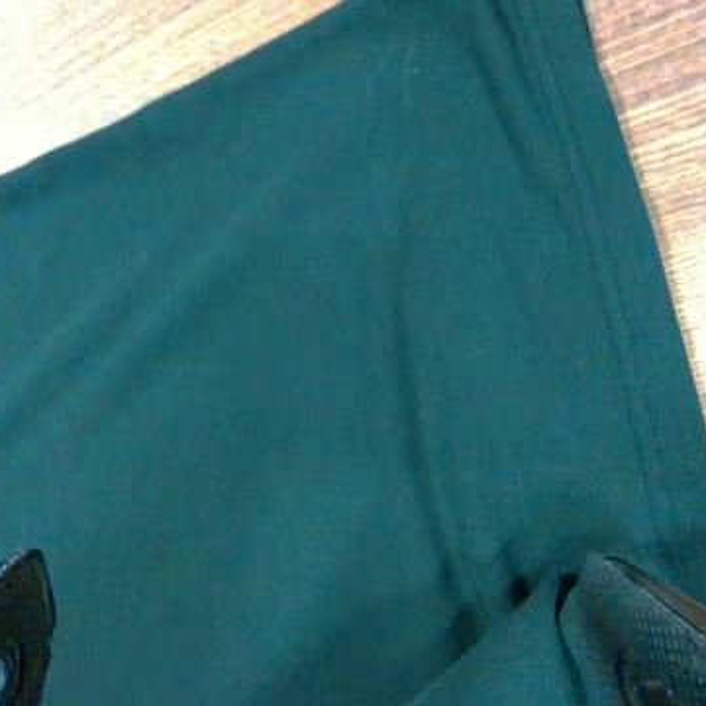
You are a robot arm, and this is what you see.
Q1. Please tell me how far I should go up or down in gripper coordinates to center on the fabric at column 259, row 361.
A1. down by 39 mm

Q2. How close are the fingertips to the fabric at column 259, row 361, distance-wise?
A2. 165 mm

